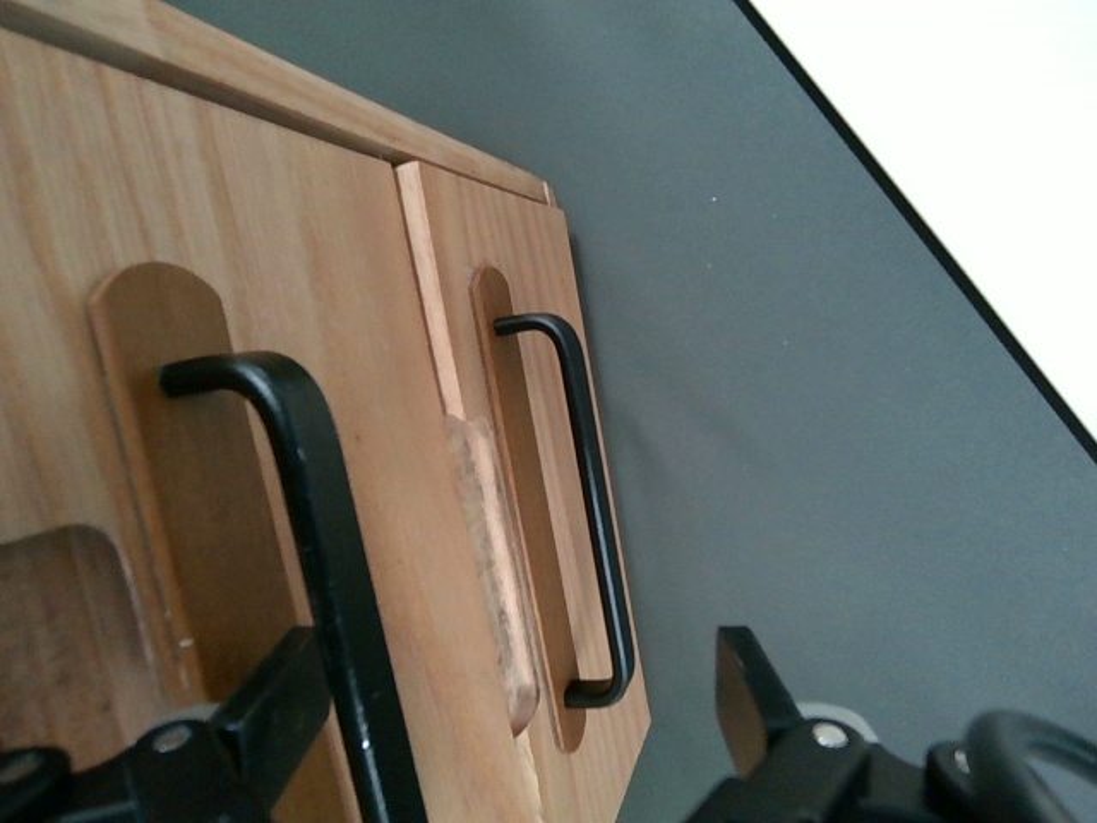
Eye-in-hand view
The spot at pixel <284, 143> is 8.6 inches above the table.
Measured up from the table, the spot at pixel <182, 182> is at 10.2 inches.
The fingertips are 9.7 inches off the table.
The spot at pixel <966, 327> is 0.0 inches above the table.
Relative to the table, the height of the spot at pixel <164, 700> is 11.6 inches.
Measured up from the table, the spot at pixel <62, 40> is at 10.9 inches.
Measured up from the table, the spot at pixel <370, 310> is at 7.7 inches.
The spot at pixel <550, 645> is 5.4 inches above the table.
